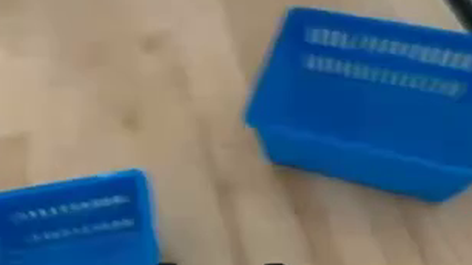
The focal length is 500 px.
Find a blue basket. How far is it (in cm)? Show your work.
Pixel: (378, 110)
Edges: (367, 184), (393, 21)
Apparent size = sqrt((393 - 367)^2 + (184 - 21)^2) = 165 px
True size ≈ 11.6 cm
Distance = focal length * true size / apparent size = 500 * 11.6 / 165 = 35.2 cm
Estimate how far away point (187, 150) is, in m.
0.384
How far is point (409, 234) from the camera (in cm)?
32.7
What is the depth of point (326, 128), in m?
0.374
